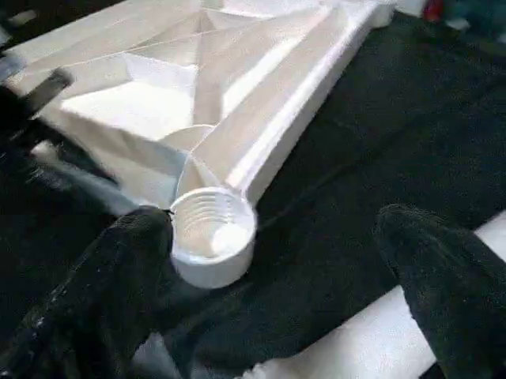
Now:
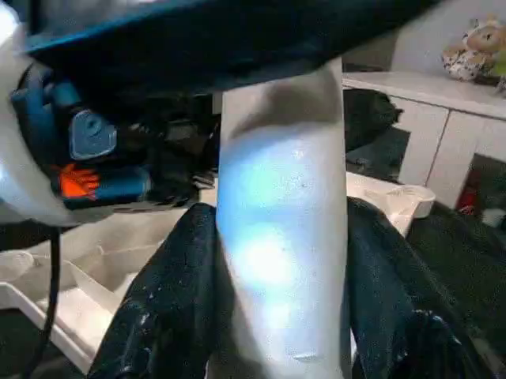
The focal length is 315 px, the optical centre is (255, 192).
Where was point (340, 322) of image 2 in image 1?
out of view
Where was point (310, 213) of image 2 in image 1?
out of view
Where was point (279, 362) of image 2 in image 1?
out of view
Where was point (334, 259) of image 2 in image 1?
out of view
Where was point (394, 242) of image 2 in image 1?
on the gripper
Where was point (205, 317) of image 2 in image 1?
on the gripper
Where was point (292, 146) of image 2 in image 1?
out of view
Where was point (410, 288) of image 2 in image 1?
on the gripper
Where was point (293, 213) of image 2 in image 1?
out of view
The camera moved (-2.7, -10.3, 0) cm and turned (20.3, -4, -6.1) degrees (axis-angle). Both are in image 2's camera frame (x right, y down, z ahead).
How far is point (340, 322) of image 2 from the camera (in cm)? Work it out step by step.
Same point in image 1: out of view, so can't triangulate
Depth by eye ~ 8.3 cm
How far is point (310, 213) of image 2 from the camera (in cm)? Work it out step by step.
Same point in image 1: out of view, so can't triangulate
Depth by eye ~ 8.4 cm
